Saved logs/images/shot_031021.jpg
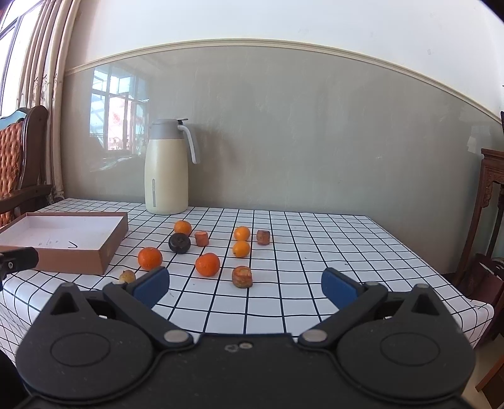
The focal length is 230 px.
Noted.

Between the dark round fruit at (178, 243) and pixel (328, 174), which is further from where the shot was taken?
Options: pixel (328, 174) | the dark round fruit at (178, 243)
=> pixel (328, 174)
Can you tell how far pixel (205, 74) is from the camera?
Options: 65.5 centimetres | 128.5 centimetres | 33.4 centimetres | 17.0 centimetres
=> 65.5 centimetres
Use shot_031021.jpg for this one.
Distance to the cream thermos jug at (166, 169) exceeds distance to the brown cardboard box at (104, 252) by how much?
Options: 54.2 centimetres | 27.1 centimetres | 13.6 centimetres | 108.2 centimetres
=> 27.1 centimetres
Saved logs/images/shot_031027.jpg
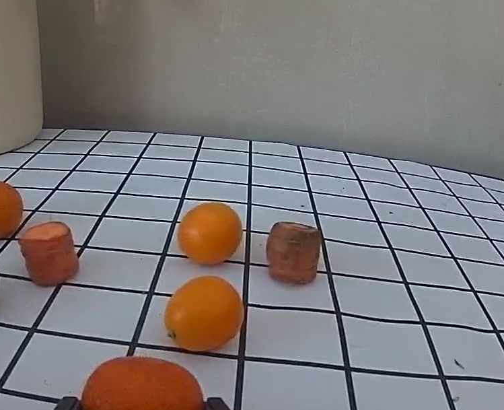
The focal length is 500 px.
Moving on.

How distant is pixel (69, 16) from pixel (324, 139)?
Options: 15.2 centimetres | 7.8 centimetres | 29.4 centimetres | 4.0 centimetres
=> 29.4 centimetres
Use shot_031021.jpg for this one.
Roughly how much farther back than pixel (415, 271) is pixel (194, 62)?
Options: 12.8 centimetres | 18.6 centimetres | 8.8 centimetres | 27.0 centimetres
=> 27.0 centimetres
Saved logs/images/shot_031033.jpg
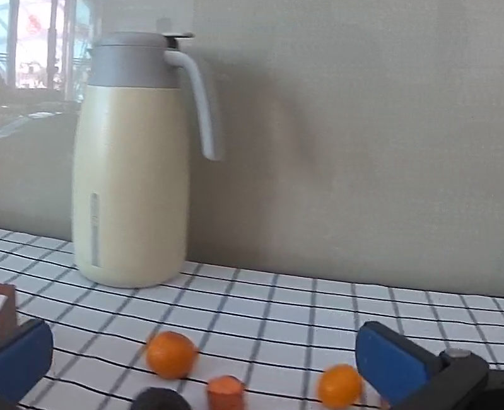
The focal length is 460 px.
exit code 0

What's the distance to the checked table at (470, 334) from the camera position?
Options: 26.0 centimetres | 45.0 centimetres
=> 45.0 centimetres
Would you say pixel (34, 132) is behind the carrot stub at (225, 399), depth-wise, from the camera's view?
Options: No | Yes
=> Yes
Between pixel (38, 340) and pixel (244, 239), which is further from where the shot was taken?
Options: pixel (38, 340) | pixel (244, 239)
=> pixel (244, 239)
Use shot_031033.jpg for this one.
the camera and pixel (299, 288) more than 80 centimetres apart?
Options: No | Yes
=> No
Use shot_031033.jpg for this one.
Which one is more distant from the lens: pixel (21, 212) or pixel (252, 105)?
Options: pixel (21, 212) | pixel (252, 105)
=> pixel (21, 212)
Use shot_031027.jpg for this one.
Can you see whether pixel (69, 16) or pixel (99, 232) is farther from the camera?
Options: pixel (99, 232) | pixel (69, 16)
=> pixel (69, 16)
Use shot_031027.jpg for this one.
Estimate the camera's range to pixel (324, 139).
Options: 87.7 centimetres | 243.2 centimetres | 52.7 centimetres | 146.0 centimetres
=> 52.7 centimetres
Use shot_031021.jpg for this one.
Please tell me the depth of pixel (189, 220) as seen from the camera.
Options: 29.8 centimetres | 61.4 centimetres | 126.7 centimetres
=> 61.4 centimetres
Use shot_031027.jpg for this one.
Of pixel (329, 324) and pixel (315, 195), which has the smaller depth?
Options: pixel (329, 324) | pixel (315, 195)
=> pixel (329, 324)
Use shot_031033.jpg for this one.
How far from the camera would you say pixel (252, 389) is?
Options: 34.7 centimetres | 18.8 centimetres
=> 34.7 centimetres
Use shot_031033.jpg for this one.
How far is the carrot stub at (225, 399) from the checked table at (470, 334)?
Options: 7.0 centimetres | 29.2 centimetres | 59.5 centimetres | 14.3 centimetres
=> 29.2 centimetres
